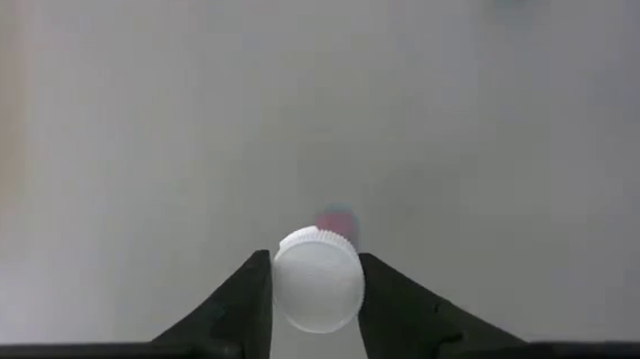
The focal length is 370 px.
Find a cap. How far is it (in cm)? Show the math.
Pixel: (317, 266)
Endpoints: (318, 229), (318, 332)
Size in pixels = 332 − 229 = 103 px
Actual size ≈ 2.7 cm
Depth = focal length × actual size ÷ size in pixels = 370 × 2.7 ÷ 103 = 9.7 cm
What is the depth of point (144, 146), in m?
0.20
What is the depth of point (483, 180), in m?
0.18
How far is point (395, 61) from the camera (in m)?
0.17
